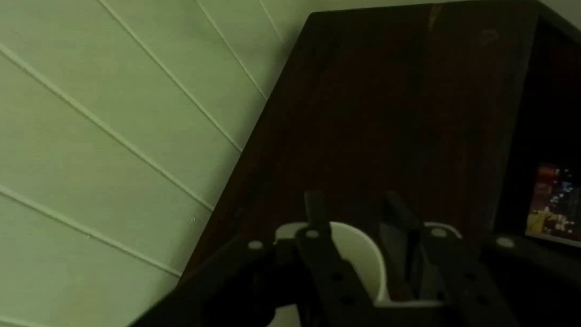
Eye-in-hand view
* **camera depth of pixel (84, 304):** 36.2cm
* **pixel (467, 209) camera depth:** 33.5cm
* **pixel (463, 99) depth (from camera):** 39.0cm
